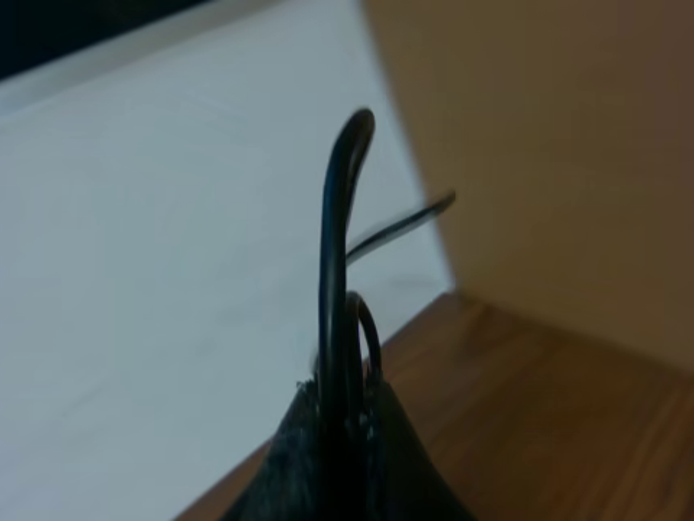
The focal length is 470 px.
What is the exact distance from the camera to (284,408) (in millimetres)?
480

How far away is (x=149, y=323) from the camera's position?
389 millimetres

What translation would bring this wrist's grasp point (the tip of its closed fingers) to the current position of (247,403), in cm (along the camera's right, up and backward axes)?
(-9.4, -10.4, -35.9)

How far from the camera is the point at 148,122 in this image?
36.7 centimetres

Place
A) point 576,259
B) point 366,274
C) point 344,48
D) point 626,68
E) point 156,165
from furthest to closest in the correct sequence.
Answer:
1. point 366,274
2. point 344,48
3. point 576,259
4. point 156,165
5. point 626,68

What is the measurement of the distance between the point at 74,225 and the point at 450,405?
1.165 ft

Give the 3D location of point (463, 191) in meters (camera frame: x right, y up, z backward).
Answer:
(0.118, 0.070, -0.480)

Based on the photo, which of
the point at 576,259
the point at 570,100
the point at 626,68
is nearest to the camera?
the point at 626,68

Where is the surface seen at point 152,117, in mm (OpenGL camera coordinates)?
(-155, 114, -368)

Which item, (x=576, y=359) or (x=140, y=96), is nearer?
(x=140, y=96)

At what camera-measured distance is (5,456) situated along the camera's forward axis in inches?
13.45

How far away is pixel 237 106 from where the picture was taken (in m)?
0.406

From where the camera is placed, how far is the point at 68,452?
36.6 centimetres

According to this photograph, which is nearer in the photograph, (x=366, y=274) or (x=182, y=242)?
(x=182, y=242)

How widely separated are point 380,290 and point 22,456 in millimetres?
359

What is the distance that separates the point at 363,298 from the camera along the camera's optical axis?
519 millimetres

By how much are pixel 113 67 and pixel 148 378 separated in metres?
0.252

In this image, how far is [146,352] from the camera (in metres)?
0.391

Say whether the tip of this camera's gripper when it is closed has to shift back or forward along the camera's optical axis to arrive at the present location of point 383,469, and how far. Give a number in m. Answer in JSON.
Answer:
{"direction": "back", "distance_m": 0.034}

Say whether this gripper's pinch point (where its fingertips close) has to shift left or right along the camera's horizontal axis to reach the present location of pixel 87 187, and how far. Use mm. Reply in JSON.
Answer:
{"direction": "left", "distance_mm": 194}

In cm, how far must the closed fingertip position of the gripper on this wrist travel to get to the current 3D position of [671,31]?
30.9

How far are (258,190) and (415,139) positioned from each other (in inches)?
6.98

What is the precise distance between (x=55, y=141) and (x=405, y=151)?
1.086ft

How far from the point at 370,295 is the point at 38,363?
0.318 m

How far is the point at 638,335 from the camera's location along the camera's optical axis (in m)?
0.411

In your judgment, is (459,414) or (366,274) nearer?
(459,414)

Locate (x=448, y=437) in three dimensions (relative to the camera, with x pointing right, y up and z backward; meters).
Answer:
(0.089, -0.154, -0.411)
